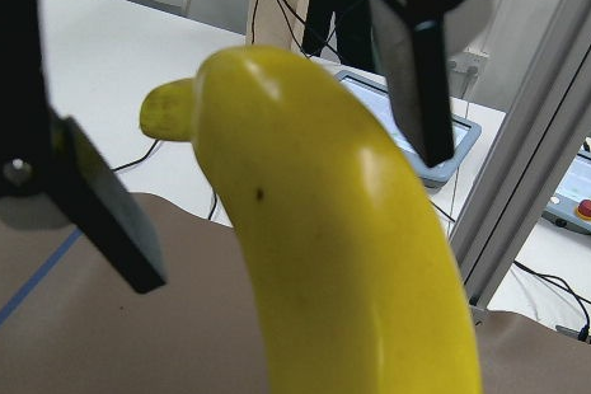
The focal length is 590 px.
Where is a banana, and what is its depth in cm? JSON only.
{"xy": [361, 305], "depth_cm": 10.9}
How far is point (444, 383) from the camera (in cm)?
11.0
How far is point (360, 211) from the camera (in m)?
0.112
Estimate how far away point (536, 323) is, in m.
0.635
